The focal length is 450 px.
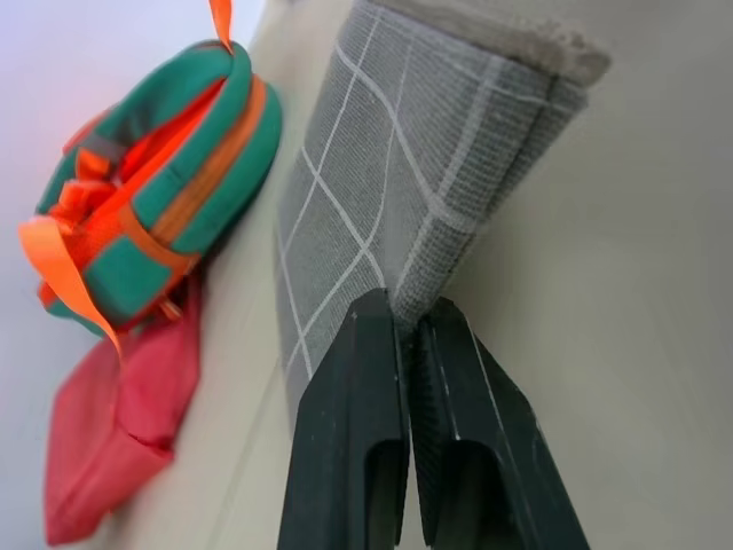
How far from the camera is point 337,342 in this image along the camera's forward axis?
0.233 ft

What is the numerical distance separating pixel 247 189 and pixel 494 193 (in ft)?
0.868

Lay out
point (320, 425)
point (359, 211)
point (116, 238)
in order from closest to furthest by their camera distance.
point (320, 425)
point (359, 211)
point (116, 238)

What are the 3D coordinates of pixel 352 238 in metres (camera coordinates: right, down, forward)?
(-0.004, -0.011, 0.127)

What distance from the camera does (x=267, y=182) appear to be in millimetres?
316

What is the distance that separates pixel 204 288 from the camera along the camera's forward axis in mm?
357

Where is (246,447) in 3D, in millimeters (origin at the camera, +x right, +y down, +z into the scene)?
(-60, 87, 228)

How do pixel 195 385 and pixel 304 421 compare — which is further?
pixel 195 385

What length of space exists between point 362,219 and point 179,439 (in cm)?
25.8

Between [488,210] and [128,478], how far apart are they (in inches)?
13.72

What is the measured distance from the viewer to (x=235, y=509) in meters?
0.219

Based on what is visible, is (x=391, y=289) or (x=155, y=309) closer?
(x=391, y=289)

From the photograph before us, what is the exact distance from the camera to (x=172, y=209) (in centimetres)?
29.5

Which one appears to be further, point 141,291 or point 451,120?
point 141,291

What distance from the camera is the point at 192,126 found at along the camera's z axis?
0.979 ft

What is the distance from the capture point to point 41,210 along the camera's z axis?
13.93 inches

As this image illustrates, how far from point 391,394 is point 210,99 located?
1.100 feet

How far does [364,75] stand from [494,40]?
0.249 ft

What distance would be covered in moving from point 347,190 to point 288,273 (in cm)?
5.1

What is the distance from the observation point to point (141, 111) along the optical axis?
34.1 cm

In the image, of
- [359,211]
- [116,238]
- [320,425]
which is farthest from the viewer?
[116,238]

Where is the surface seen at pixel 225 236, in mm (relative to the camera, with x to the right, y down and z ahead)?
(-111, -32, 357)

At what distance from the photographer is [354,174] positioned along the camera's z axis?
0.131 metres
